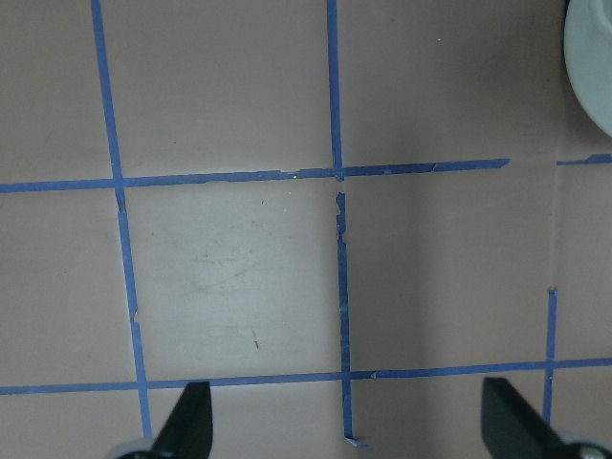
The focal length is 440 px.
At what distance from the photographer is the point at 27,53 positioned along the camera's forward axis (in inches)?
17.77

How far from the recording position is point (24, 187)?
47.7 centimetres

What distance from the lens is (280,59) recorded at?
1.492ft

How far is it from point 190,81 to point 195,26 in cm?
5.4

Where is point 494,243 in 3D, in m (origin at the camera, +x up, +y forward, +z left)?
(-0.013, 0.492, -0.207)

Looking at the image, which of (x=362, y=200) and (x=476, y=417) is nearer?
(x=362, y=200)

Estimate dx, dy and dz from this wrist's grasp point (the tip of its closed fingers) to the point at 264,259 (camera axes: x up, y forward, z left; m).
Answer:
(0.026, 0.333, 0.061)

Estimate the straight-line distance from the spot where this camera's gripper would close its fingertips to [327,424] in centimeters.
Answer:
41.0

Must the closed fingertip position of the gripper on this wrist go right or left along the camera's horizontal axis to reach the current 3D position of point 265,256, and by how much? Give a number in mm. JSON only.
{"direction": "left", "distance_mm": 60}

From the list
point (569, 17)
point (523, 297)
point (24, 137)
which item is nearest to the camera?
point (569, 17)

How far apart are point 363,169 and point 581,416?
40.1cm

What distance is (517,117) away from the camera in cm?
46.7

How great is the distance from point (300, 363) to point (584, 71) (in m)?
0.430

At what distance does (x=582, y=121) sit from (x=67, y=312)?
60.3 centimetres

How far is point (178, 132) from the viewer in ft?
1.534

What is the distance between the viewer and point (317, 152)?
0.472 meters

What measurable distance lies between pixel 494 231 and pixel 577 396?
231 mm

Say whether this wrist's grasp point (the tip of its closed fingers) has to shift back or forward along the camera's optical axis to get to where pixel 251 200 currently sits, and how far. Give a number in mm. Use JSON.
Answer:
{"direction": "forward", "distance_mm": 321}

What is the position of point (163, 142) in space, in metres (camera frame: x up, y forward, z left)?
(0.093, 0.469, 0.153)

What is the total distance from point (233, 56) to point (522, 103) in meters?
0.305

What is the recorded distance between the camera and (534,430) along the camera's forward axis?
0.112 metres

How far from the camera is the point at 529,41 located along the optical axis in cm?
45.3

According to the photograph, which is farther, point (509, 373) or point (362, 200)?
point (509, 373)

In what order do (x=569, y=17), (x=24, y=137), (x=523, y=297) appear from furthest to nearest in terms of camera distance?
(x=523, y=297) > (x=24, y=137) > (x=569, y=17)

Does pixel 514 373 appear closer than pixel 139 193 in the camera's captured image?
No

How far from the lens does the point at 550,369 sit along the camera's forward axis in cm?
52.1

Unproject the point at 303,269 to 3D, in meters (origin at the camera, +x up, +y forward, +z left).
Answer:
(-0.042, 0.496, 0.005)
